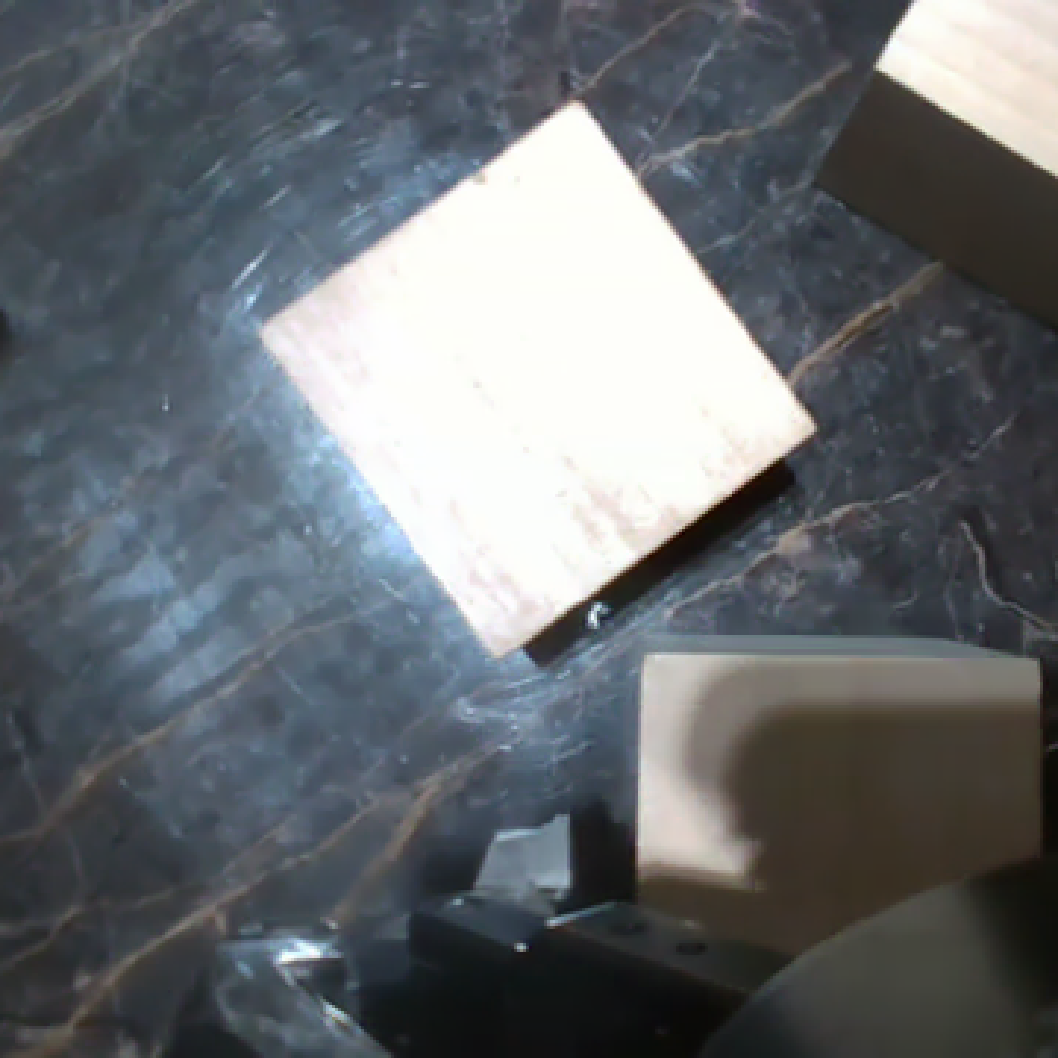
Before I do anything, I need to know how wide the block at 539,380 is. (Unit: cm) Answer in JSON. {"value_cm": 5.8}
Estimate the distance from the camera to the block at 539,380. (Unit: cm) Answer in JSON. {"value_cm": 19.5}
